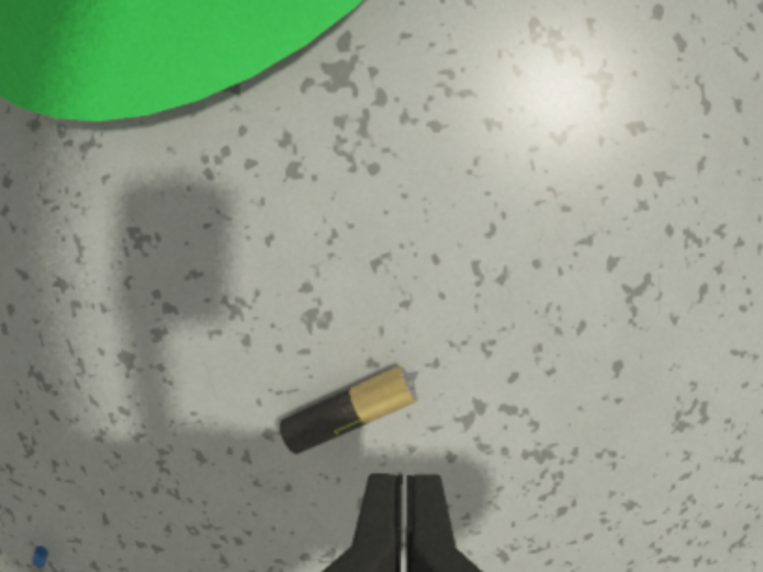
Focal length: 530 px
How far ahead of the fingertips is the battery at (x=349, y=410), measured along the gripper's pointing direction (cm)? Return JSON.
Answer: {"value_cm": 5.4}
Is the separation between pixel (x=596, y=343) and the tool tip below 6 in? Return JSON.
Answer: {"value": true}
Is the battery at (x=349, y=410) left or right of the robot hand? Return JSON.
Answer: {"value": "left"}
